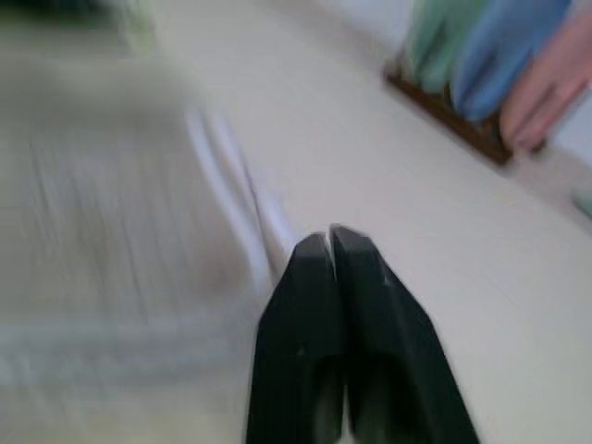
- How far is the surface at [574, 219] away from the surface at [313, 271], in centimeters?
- Roughly 41.9 cm
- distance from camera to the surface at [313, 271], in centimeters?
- Roughly 7.2 cm
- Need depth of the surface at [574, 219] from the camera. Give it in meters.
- Roughly 0.374 m
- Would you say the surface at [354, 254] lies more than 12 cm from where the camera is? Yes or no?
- No
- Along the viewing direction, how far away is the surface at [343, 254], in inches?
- Roughly 3.0 in
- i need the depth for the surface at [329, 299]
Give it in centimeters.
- Roughly 6.6 cm
